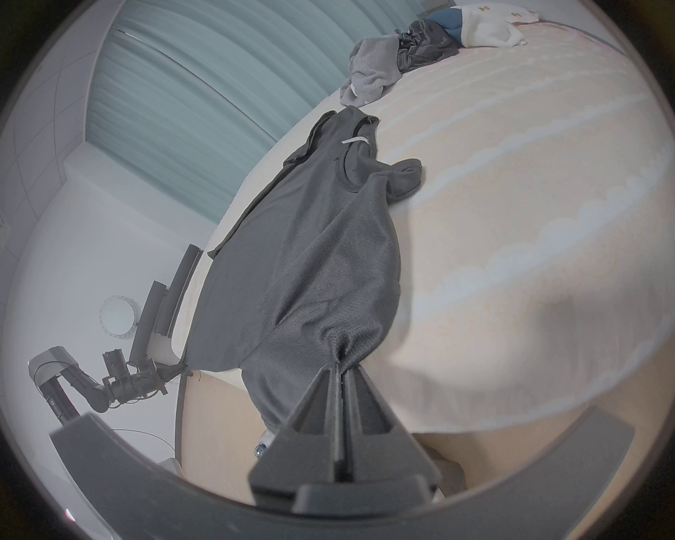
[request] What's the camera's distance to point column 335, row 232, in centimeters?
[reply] 13.8
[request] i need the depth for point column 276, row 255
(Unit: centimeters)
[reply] 21.7
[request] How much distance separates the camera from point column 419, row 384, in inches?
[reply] 2.9
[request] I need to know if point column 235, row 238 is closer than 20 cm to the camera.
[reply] no
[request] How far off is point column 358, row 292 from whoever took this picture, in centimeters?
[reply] 10.7
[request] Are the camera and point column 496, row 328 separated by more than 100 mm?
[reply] no
